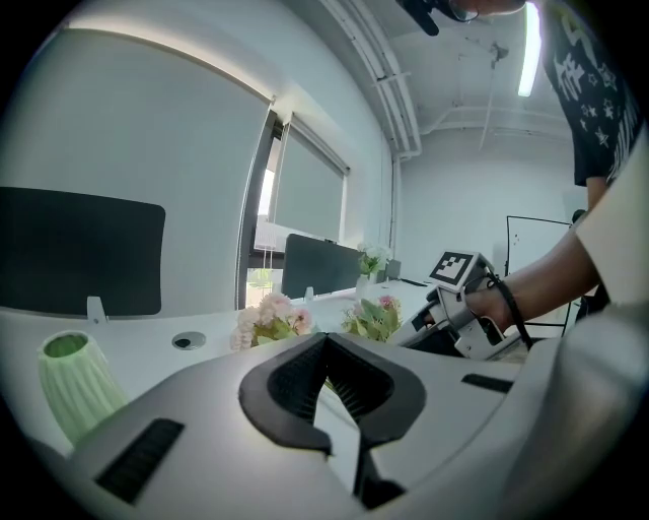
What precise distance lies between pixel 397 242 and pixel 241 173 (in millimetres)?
2026

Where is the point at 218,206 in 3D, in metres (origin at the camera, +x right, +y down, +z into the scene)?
(-0.379, -0.189, 0.475)

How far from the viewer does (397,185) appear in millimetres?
1999

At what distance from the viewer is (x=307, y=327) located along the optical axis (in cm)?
27.5

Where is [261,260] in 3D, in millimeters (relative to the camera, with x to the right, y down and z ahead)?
(-321, 8, 757)

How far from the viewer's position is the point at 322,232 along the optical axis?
1.055 meters

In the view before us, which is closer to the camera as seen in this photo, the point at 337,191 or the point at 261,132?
the point at 261,132

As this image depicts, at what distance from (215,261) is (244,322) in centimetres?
39.1

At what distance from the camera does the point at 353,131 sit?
0.940m

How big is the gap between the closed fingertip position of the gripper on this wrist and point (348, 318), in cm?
24.8

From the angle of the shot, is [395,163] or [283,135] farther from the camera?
[395,163]

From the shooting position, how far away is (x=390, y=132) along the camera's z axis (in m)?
1.674

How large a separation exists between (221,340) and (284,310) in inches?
6.03

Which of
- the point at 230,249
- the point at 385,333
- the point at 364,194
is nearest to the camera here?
the point at 385,333

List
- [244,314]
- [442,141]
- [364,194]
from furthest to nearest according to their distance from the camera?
[442,141], [364,194], [244,314]

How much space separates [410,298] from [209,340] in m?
0.932

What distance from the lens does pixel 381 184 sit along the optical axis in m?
1.568

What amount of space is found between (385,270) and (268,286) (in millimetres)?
1129

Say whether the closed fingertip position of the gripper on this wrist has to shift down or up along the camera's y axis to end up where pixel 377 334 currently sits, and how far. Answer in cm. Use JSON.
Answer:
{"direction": "down", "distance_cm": 9.4}

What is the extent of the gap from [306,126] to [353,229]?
80.3 cm

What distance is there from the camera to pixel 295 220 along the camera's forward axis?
0.833 m

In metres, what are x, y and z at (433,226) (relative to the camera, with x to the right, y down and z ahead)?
(1.571, -0.456, 1.891)

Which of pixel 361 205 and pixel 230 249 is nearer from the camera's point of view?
pixel 230 249

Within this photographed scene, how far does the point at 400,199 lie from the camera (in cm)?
207.5

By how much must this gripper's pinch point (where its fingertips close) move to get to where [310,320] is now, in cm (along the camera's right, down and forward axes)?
(-3.3, 6.7, 17.7)

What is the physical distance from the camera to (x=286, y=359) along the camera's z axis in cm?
6.9

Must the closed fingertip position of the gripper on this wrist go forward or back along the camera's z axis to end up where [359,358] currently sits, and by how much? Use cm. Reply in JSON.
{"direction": "back", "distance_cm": 3.9}
